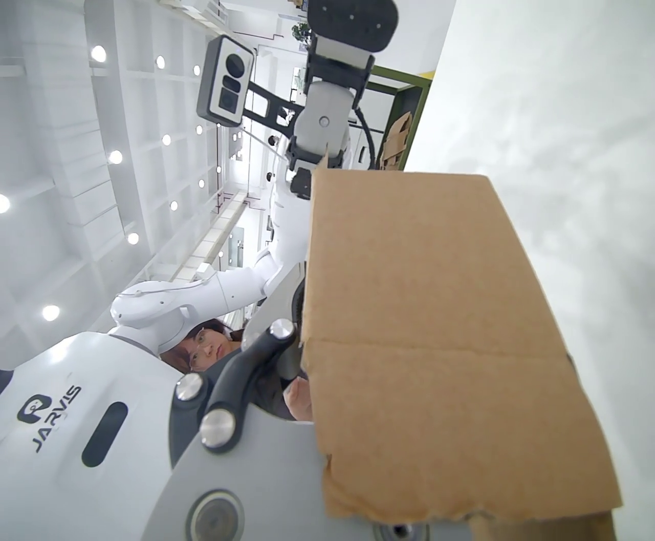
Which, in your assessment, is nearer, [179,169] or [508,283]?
[508,283]

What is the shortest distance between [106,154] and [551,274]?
5975mm

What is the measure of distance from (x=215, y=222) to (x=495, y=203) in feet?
24.36

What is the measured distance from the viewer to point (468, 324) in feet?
0.22

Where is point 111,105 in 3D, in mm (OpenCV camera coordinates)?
(-3663, -2645, 3992)

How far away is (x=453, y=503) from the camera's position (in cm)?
4.4

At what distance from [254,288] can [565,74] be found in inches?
21.23

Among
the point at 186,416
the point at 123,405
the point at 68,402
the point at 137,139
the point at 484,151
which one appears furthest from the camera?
the point at 137,139

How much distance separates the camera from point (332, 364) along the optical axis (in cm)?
6.0

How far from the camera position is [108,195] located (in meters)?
4.31

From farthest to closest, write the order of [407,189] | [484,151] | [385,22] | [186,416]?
1. [484,151]
2. [385,22]
3. [407,189]
4. [186,416]

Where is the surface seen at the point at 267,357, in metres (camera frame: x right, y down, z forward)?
(-0.016, 0.031, 0.074)

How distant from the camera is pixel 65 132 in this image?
135.26 inches

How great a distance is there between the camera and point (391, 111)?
103.5 centimetres

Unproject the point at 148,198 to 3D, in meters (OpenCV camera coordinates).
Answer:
(-3.648, -1.237, 5.042)

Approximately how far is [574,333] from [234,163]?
7.61 meters

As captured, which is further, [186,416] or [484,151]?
[484,151]

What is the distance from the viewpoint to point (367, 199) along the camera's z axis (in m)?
0.10

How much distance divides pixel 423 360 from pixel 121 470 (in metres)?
0.37

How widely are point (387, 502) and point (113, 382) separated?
383 millimetres

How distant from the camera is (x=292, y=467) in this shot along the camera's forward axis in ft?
0.16

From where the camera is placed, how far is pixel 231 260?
652.7cm

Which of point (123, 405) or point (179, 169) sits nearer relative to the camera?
point (123, 405)
